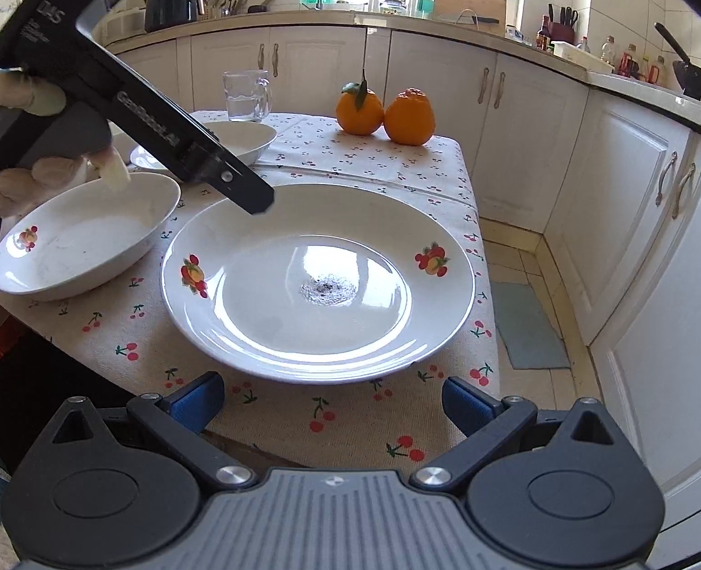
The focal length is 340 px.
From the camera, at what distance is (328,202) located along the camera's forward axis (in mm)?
257

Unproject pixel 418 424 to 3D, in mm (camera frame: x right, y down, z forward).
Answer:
(32, 65, 147)

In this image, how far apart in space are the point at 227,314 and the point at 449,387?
0.417 ft

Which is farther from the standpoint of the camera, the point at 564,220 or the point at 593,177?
the point at 564,220

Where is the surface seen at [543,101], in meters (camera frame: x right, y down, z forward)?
(0.711, -0.674, 0.960)

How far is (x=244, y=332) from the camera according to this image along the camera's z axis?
178 millimetres

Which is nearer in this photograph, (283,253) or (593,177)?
(283,253)

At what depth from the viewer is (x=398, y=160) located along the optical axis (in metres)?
0.428

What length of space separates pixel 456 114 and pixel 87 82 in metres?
1.246

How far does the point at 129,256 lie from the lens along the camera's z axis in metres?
0.184

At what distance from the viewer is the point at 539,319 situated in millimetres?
1035

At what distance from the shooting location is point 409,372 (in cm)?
17.1

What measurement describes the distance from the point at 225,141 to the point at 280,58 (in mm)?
949

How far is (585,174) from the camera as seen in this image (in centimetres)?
94.5

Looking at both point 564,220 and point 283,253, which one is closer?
point 283,253

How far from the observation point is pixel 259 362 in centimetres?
15.0

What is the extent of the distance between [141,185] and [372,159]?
28.4cm

